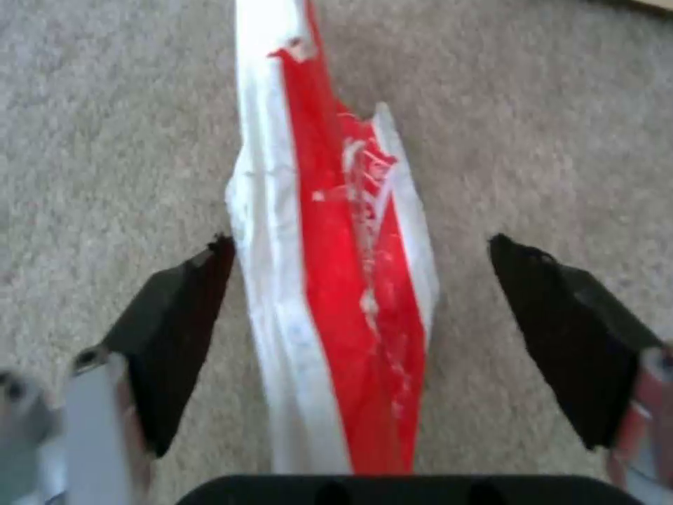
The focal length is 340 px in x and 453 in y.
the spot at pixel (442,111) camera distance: 0.163 meters
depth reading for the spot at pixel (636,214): 0.153 meters
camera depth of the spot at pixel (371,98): 0.165 meters
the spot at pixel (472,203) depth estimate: 0.157 meters
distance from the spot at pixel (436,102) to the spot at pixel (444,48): 0.022 meters
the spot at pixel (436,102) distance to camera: 0.164 meters
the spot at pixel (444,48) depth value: 0.167 meters
